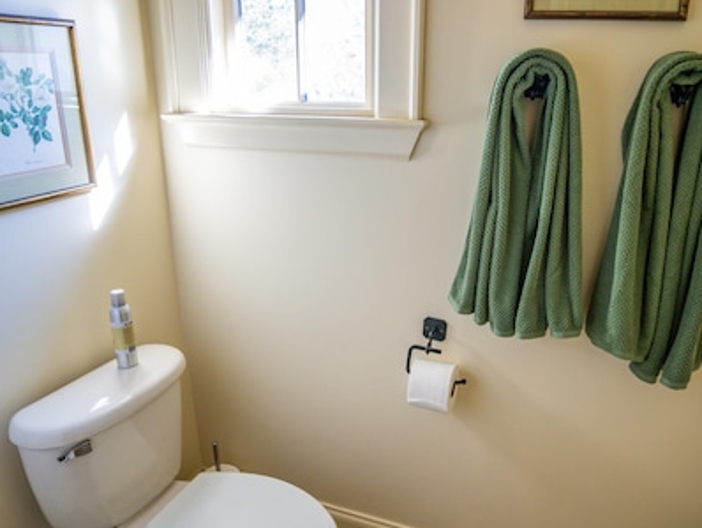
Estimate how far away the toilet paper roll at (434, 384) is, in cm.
144.9
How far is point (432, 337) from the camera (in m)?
1.501
